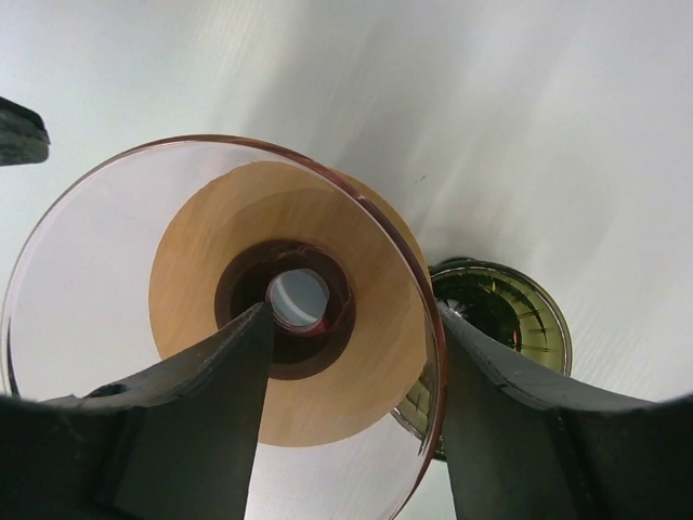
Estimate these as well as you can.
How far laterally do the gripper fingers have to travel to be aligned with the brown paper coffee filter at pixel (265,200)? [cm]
3.3cm left

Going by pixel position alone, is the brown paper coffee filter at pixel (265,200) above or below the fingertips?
above

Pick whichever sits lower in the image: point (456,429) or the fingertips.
point (456,429)

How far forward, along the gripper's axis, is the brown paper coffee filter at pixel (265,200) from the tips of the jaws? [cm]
4.5cm

